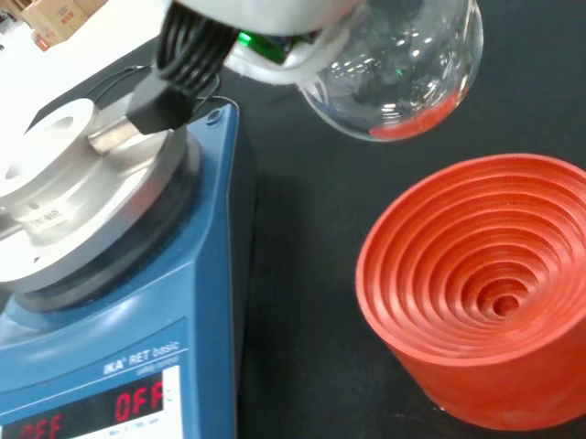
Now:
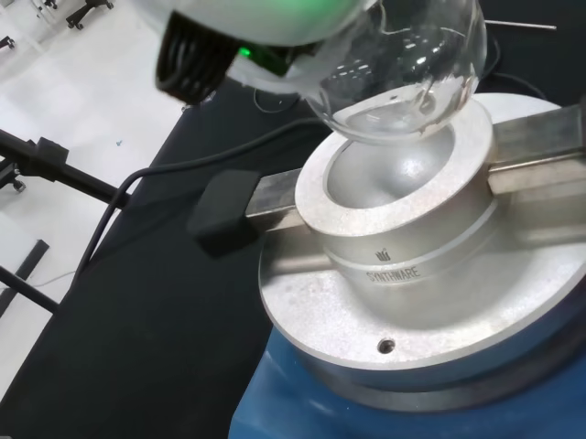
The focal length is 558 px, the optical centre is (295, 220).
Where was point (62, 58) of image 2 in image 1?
out of view
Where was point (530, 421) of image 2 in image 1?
[136, 284]
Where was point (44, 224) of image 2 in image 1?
out of view
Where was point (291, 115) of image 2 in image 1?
hidden
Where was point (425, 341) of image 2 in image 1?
[58, 248]
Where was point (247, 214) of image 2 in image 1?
out of view
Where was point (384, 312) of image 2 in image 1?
[43, 242]
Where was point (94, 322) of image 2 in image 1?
out of view
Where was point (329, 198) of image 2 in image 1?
[3, 179]
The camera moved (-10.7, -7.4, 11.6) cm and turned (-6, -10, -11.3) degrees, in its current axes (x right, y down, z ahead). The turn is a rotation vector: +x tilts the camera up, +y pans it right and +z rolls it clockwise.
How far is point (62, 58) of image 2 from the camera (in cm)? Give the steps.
In image 1: out of view, so can't triangulate
Depth ≈ 458.1 cm
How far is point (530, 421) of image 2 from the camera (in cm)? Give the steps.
In image 1: (136, 284)
Lens distortion: small
Corrected for the turn = (136, 284) rotated by (6, 10, 11.3) degrees = (234, 203)
Shift in x = 234 − 530 = -296 px
Pixels from centre = 234 − 295 = -61 px
Depth = (focal length × move right − pixels from centre × move ahead) ÷ shift = (558 × (-10.7) − (-61) × 11.6) ÷ (-296) = (-5970.6 − (-707.6)) ÷ (-296) = -5263 ÷ (-296) = 17.8 cm
